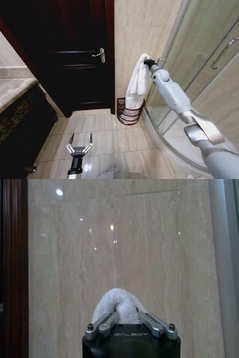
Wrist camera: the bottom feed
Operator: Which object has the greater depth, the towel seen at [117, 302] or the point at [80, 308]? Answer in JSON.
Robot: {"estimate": "point at [80, 308]"}
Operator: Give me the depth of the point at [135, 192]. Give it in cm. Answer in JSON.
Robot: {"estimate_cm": 32.9}
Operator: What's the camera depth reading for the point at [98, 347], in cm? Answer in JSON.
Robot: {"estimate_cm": 10.5}
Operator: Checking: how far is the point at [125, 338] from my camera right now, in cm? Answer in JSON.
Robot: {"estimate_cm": 11.5}
